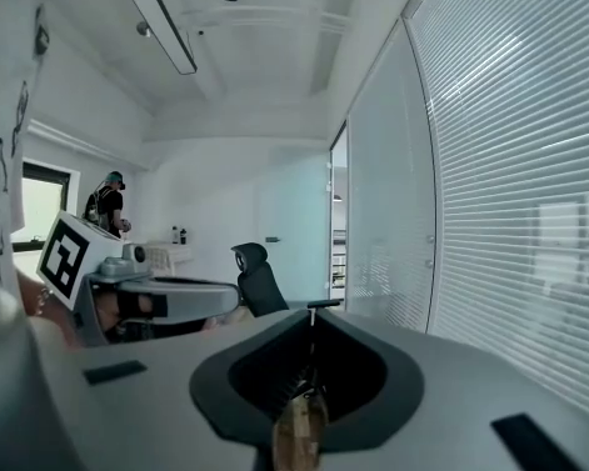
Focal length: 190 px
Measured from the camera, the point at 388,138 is ninety-three centimetres away.
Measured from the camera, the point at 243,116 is two hundred fifty-eight centimetres away.
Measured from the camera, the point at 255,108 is two hundred fifty-eight centimetres away.
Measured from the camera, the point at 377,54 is eighty-five centimetres away.
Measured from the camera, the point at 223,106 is two hundred fifty-seven centimetres away.
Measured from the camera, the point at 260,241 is two hundred sixty-two centimetres away.
